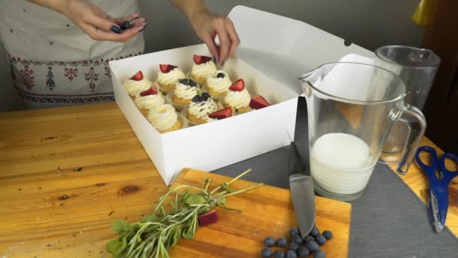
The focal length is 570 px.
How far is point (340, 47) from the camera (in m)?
1.151
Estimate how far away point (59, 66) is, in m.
1.219
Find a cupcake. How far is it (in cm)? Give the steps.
Location: (164, 118)
Edges: (149, 112), (181, 127)
Size in the image = √((181 - 149)² + (127 - 112)²) = 35 px
True size ≈ 6.1 cm
Distance from the camera = focal length × true size / size in the image = 570 × 6.1 / 35 = 99.3 cm
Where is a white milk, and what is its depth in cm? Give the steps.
Location: (340, 163)
Edges: (315, 142), (366, 184)
Size in the image = √((366 - 315)² + (184 - 142)²) = 66 px
True size ≈ 9.8 cm
Distance from the camera = focal length × true size / size in the image = 570 × 9.8 / 66 = 84.6 cm
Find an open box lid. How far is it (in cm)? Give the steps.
Location: (285, 44)
Edges: (237, 32), (373, 56)
Size in the image = √((373 - 237)² + (56 - 32)²) = 138 px
True size ≈ 30.1 cm
Distance from the camera = focal length × true size / size in the image = 570 × 30.1 / 138 = 124.3 cm
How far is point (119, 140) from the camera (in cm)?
98.9
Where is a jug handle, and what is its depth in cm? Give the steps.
Location: (413, 144)
Edges: (404, 174), (415, 107)
Size in the image = √((415 - 404)² + (174 - 107)²) = 68 px
True size ≈ 10.3 cm
Distance from the camera = focal length × true size / size in the image = 570 × 10.3 / 68 = 86.3 cm
